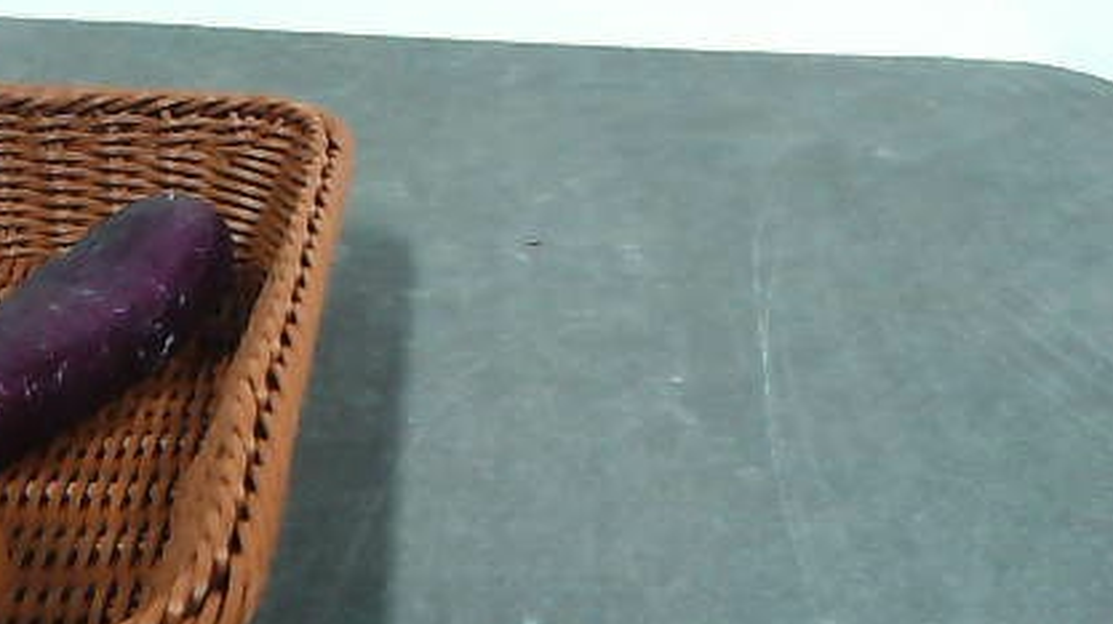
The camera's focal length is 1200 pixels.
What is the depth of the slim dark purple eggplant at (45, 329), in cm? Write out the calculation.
Physical size ≈ 4.0 cm
Endpoints: (17, 288), (98, 406)
Size in pixels = √((98 − 17)² + (406 − 288)²) = 143 px
Distance = focal length × physical size / size in pixels = 1200 × 4.0 / 143 = 33.6 cm
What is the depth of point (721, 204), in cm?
53.5
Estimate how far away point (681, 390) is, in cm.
40.6
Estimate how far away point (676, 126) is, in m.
0.616
